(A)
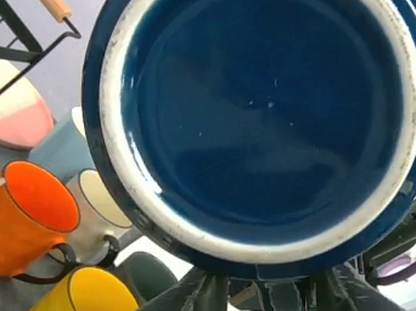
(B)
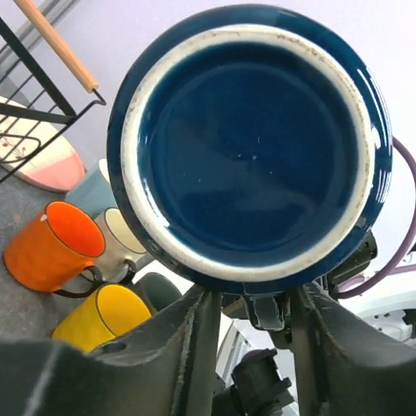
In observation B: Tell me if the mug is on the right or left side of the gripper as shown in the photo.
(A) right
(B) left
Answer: (B)
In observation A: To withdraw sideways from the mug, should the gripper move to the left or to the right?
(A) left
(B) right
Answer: (B)
